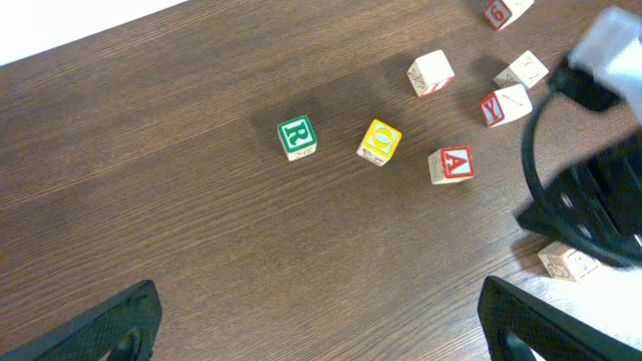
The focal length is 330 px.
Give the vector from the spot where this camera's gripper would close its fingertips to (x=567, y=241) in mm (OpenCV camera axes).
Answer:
(167, 7, 123)

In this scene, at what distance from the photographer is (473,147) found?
0.340 m

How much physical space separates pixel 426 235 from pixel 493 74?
0.635 feet

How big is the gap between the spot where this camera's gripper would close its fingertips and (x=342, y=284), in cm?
22.4

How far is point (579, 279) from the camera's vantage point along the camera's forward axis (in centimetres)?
29.9

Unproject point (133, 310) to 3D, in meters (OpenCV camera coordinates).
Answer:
(-0.048, 0.033, 0.082)

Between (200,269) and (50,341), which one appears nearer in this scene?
(50,341)

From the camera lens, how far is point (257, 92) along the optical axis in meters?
0.337

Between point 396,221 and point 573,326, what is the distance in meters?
0.255

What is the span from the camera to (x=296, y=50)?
34.8 cm

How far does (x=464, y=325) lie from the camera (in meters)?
0.309

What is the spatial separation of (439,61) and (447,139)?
3.11 inches

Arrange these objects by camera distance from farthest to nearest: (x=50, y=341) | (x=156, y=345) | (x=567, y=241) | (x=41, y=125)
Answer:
(x=41, y=125) > (x=156, y=345) > (x=567, y=241) > (x=50, y=341)

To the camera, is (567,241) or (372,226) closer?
(567,241)

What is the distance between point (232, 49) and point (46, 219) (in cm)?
24.4

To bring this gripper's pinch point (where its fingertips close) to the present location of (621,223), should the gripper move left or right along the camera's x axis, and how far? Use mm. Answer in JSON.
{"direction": "right", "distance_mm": 167}

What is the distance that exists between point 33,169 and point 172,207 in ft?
0.455

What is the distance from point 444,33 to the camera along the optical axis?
36.2 centimetres

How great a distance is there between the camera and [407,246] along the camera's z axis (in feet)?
1.045

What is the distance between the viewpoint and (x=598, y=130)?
352 mm

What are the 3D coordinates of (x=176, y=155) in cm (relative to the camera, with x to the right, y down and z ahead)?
(-14.4, -2.5, 32.1)

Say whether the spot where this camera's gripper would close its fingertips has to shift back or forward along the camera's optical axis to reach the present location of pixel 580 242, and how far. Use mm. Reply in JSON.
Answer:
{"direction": "forward", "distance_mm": 107}

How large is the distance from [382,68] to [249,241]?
227 mm

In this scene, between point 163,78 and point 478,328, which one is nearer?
point 478,328

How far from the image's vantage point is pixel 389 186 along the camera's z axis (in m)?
0.328

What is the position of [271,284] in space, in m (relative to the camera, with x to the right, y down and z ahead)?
(-0.048, 0.097, 0.305)

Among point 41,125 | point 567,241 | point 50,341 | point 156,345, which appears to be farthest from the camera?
point 41,125
